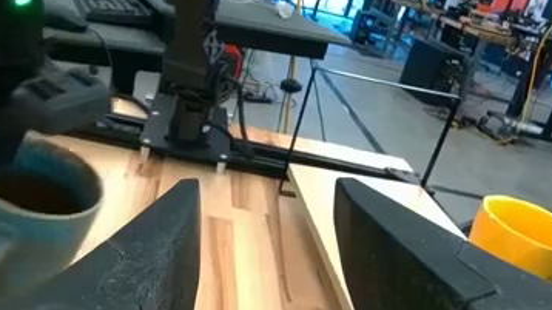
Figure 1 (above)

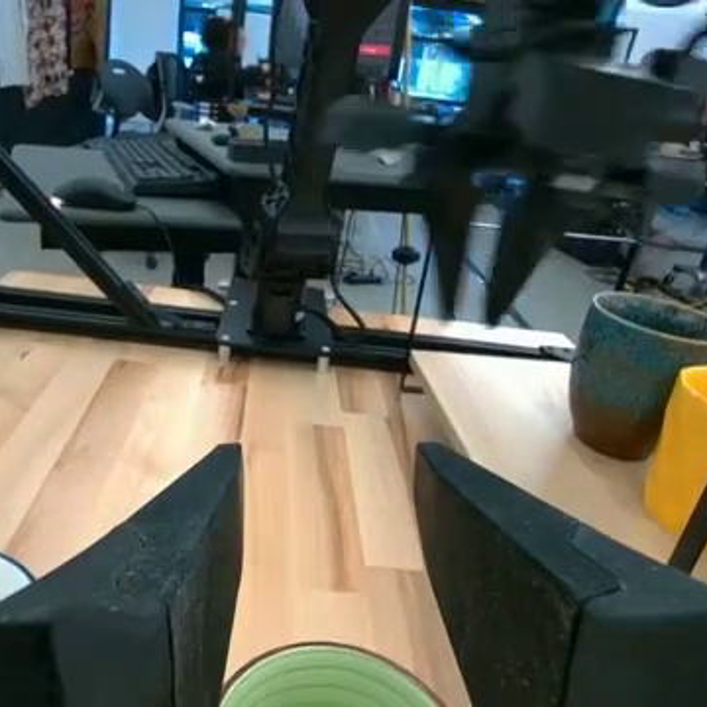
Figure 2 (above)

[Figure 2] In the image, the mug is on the right.
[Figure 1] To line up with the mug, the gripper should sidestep left.
